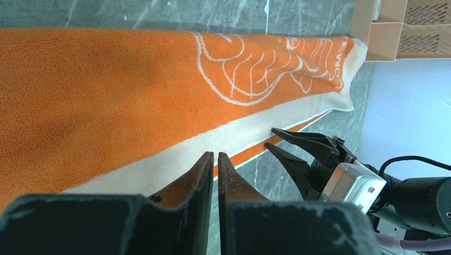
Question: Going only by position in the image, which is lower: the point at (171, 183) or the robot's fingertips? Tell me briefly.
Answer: In the image, the point at (171, 183) appears lower than the robot's fingertips.

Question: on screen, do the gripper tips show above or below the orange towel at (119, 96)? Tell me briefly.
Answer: The gripper tips appear below the orange towel at (119, 96) in the picture.

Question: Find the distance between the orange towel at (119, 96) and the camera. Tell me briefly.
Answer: The orange towel sits about 19.0 cm away.

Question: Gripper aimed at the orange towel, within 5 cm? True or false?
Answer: false

